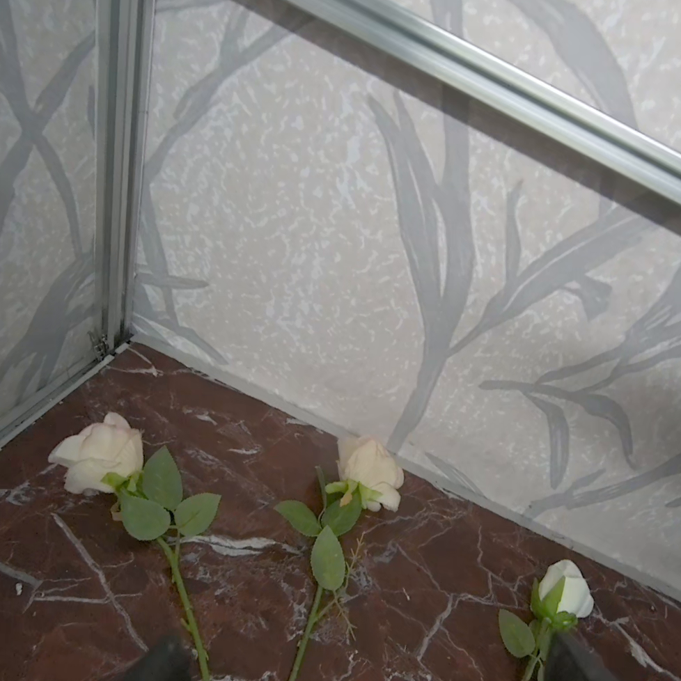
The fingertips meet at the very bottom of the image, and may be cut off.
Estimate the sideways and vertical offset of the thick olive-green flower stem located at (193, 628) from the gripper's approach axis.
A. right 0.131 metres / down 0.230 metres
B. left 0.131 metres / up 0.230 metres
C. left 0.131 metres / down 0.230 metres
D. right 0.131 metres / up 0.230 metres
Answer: C. left 0.131 metres / down 0.230 metres
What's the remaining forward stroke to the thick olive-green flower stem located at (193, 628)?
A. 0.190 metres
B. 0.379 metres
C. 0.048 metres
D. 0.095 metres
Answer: A. 0.190 metres
